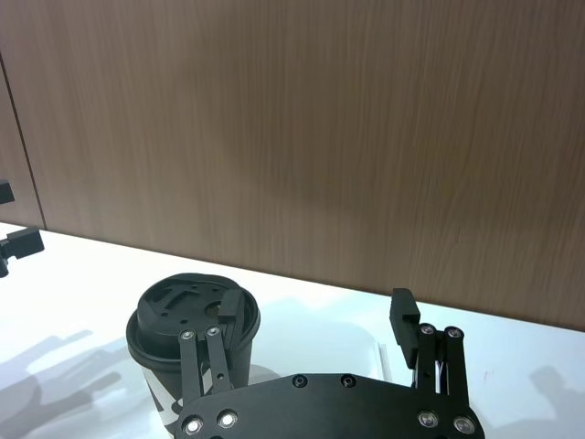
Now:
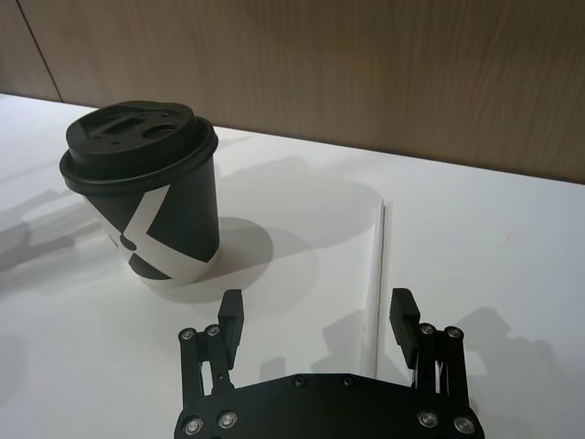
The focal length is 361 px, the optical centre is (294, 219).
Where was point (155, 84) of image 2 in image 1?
[153, 223]
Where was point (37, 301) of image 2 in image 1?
out of view
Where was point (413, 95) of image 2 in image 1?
[390, 248]
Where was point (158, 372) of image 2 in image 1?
out of view
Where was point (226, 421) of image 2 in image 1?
on the gripper
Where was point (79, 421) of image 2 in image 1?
out of view
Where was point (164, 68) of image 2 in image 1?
[165, 211]
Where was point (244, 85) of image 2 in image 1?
[241, 231]
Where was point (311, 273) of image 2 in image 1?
hidden
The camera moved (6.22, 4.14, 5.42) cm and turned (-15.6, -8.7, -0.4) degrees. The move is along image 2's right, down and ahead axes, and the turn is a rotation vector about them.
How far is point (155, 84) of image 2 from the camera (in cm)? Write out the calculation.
In image 1: (153, 223)
Lens distortion: small
Corrected for the turn = (153, 223) rotated by (15.6, 8.7, 0.4) degrees = (210, 124)
Shift in x = 210 - 155 = 55 px
Pixels from centre = 210 - 294 = -84 px
Depth = (focal length * move right - pixels from centre * move ahead) / shift = (361 * 6.22 - (-84) * 5.42) / 55 = (2245.42 - (-455.28)) / 55 = 2700.7 / 55 = 49.1 cm
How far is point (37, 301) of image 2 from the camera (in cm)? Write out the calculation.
In image 1: out of view, so can't triangulate
Depth: about 25.0 cm
